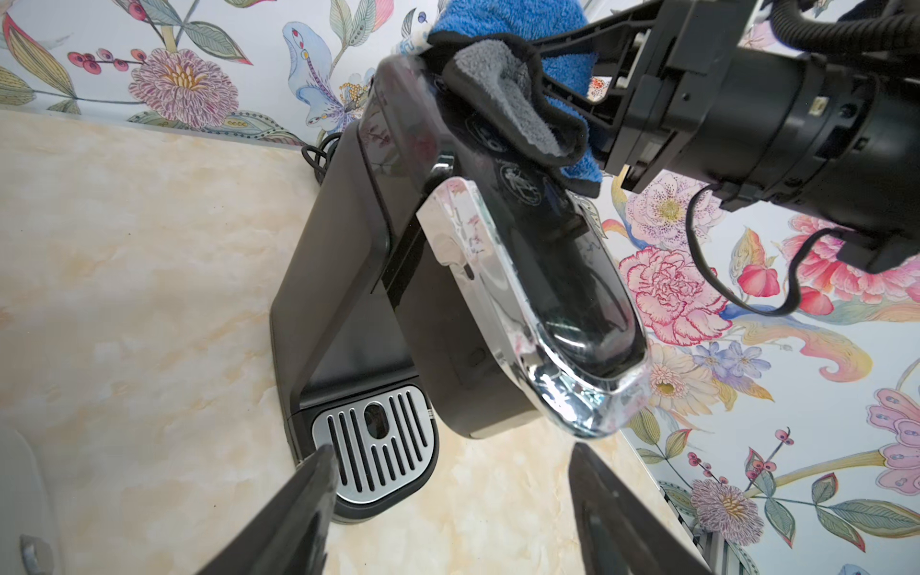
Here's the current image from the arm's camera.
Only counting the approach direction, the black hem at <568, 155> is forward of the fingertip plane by 103 millimeters.
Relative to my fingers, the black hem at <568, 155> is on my right.
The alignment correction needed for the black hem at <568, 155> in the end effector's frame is 54 millimeters right and 68 millimeters up.
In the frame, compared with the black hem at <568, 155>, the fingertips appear lower.
